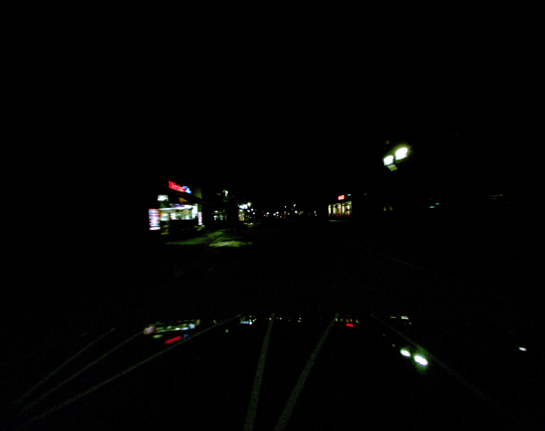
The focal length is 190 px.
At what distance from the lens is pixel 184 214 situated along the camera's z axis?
1851 cm

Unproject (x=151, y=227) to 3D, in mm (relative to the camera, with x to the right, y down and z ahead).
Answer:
(-7090, 560, 11116)

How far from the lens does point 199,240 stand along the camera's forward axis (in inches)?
548

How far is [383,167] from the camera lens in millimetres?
22762

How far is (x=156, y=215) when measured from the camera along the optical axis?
1170cm

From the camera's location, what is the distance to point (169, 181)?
13368 millimetres

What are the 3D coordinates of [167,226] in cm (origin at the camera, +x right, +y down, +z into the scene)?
(-721, 61, 1306)

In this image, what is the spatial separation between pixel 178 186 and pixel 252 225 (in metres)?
11.7

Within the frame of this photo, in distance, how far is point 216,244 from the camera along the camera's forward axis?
11.9m

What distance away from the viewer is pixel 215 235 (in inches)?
689

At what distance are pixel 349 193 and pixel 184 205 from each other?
1331 cm

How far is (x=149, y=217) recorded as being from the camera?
11087mm

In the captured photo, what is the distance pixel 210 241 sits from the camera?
1318 cm

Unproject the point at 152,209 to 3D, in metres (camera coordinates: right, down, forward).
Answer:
(-7.22, -0.50, 11.45)
